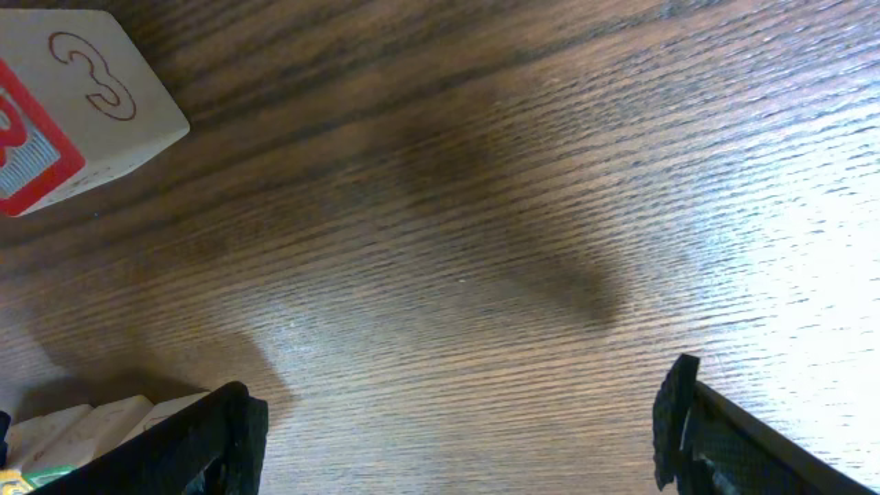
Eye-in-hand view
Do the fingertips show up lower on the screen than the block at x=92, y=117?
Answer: Yes.
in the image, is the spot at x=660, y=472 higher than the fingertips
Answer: No.
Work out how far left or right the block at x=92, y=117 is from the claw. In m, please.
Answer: Left 0.069 metres.
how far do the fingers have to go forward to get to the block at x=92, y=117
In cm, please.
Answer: 2.0 centimetres.
